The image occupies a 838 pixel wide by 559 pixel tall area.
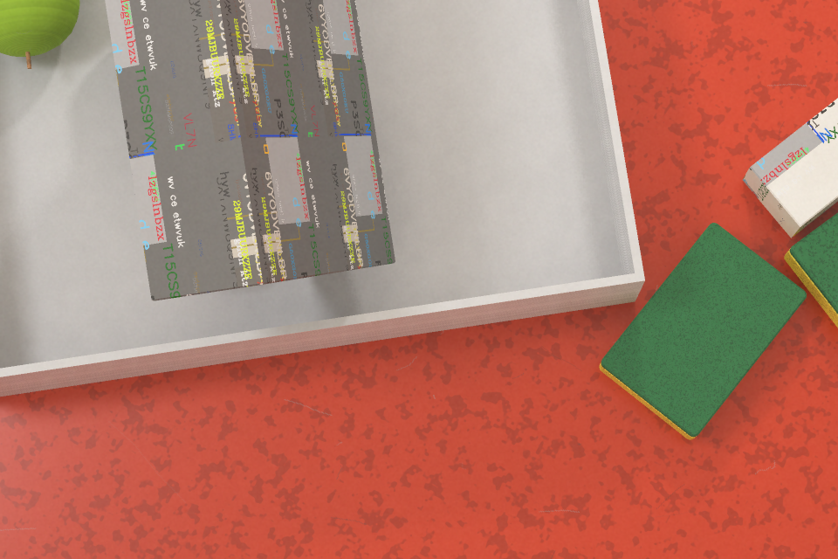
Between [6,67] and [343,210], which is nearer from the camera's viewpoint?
[343,210]

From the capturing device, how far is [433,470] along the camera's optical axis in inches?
45.48

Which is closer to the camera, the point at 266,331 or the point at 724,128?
the point at 266,331

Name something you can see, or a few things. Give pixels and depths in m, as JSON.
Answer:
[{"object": "sponge", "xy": [702, 331], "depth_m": 1.139}]

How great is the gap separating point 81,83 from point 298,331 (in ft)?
0.753

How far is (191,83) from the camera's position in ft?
3.257

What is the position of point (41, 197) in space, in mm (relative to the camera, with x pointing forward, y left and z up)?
(1188, 230, 50)

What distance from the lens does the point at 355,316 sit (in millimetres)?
1097

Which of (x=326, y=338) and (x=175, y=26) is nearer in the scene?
(x=175, y=26)

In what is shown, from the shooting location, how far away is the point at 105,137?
1194 millimetres

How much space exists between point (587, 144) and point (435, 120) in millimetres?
93

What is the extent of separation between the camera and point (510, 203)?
1.178 meters

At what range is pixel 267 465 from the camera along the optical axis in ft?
3.803

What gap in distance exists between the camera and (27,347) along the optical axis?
1.173 metres

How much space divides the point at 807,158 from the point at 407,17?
0.847 ft

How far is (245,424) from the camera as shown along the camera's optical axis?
116.4 centimetres

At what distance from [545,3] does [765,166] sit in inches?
6.76

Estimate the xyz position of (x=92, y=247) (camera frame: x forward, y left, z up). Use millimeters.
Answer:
(1182, 198, 19)
